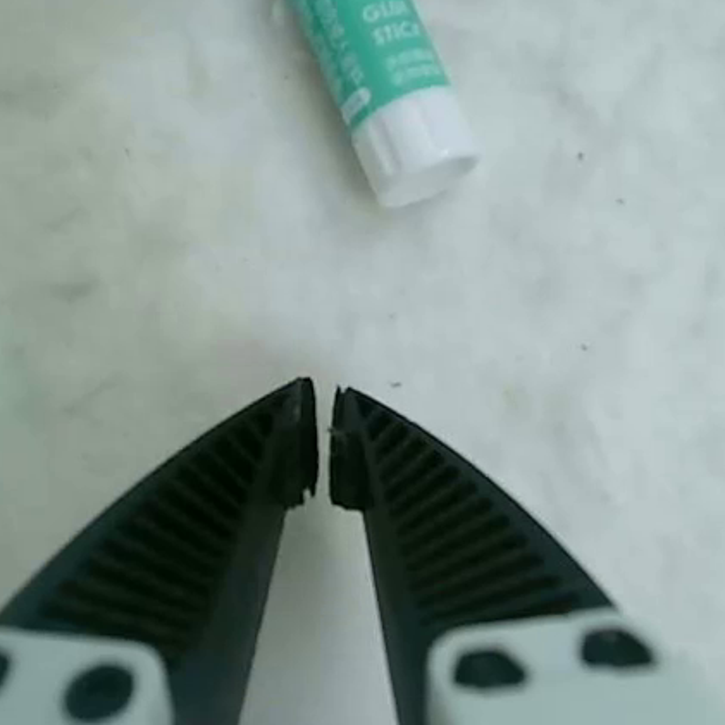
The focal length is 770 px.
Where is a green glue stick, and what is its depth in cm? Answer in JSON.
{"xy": [364, 38], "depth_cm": 14.9}
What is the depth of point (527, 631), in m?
0.079
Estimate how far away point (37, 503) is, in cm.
15.7
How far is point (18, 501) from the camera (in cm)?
15.7
